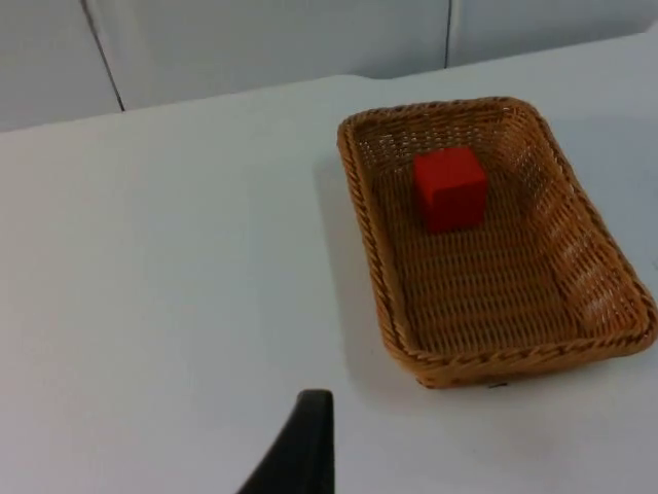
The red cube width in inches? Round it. It's about 2 inches across.
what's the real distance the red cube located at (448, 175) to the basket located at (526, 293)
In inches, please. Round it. Just about 4 inches.
